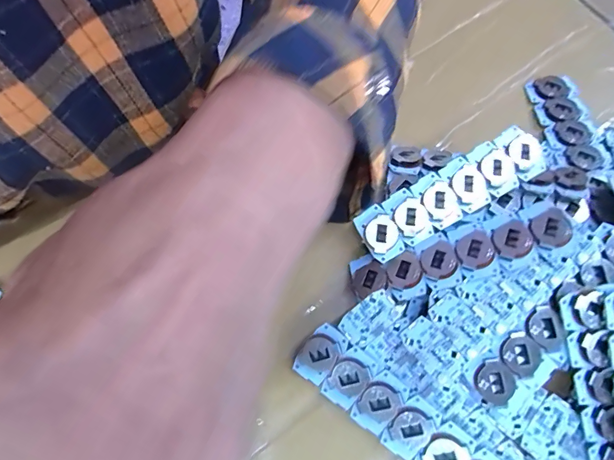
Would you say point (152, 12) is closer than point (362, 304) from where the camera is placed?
Yes

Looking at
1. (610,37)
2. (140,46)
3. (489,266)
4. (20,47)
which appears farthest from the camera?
(610,37)

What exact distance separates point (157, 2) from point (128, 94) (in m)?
0.05

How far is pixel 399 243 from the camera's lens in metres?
0.20

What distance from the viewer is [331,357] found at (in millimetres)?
185

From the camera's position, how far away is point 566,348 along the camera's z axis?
0.18 meters

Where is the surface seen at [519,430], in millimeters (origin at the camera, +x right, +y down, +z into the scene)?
(103, 97, 180)

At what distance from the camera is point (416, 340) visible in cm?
18.0

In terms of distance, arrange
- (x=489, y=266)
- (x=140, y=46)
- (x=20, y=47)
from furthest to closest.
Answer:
(x=489, y=266)
(x=140, y=46)
(x=20, y=47)

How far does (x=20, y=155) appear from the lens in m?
0.16

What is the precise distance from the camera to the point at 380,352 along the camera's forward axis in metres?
0.19

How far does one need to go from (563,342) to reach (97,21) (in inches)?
9.86

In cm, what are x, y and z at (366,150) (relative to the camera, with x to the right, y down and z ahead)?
(2.5, -3.2, 15.2)

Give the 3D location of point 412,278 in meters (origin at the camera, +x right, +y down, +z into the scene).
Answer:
(0.055, 0.025, 0.193)

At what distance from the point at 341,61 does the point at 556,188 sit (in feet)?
0.48

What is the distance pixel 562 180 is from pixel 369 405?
0.16m

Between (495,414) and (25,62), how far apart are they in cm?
25.1

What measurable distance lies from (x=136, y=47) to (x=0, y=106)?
58 millimetres

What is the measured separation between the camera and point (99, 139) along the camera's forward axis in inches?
7.19

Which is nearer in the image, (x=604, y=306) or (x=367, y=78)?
(x=367, y=78)

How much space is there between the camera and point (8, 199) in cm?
18.0

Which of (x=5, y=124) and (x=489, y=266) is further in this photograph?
(x=489, y=266)

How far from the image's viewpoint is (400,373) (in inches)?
7.28
